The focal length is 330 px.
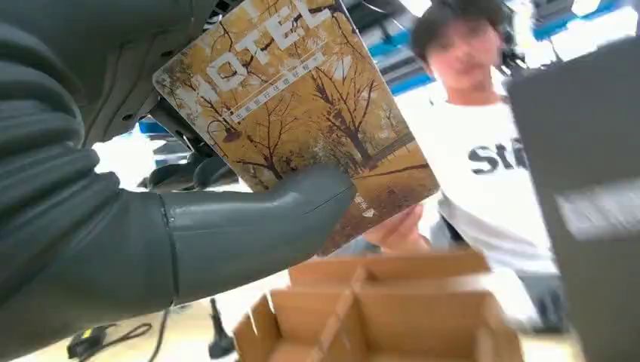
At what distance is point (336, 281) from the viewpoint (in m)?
0.277

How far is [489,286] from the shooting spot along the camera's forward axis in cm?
19.1

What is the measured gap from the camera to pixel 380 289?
9.01 inches

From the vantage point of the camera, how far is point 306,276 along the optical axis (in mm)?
290
